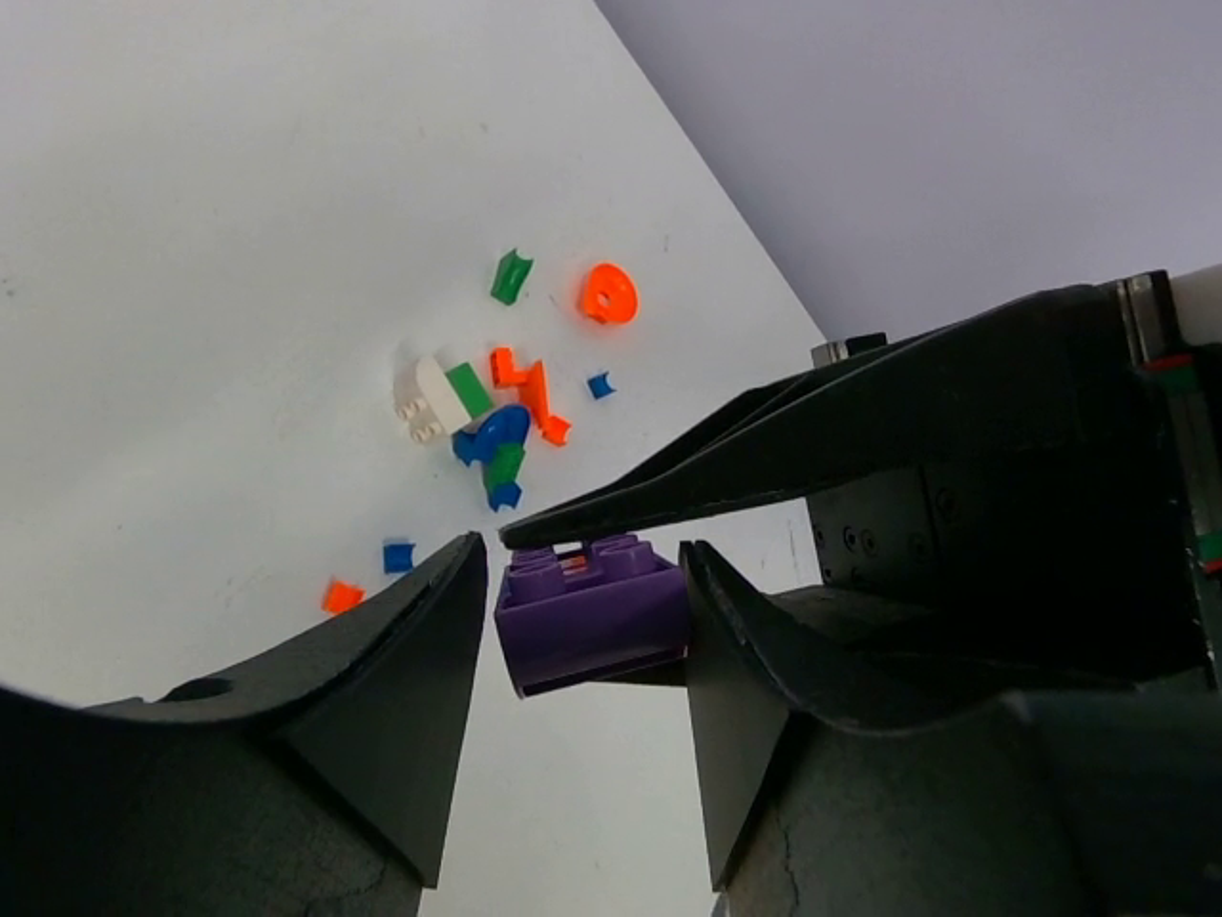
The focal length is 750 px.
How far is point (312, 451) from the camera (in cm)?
40.4
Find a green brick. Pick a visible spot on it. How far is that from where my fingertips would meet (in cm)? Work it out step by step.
Where the fingertips would meet: pixel (578, 552), depth ≈ 14.9 cm
Green brick: pixel (464, 383), depth ≈ 44.1 cm
Forward = object depth - fingertip depth = 44.1 - 14.9 = 29.2 cm
Right of the fingertips ≈ -7.9 cm
Down from the fingertips ≈ -6.5 cm
Distance = √(forward² + right² + down²) = √(29.2² + (-7.9)² + (-6.5)²) = 30.9 cm
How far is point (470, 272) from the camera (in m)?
0.50
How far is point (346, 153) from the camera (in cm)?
45.6
